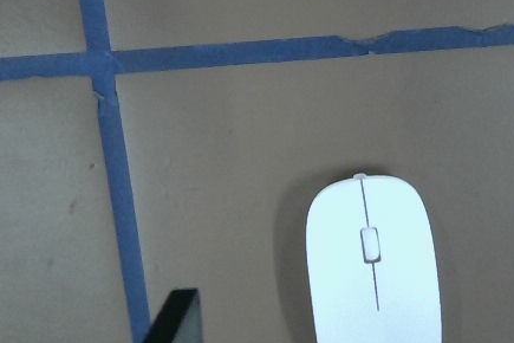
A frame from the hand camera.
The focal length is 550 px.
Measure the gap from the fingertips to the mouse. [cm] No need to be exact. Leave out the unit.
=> 8
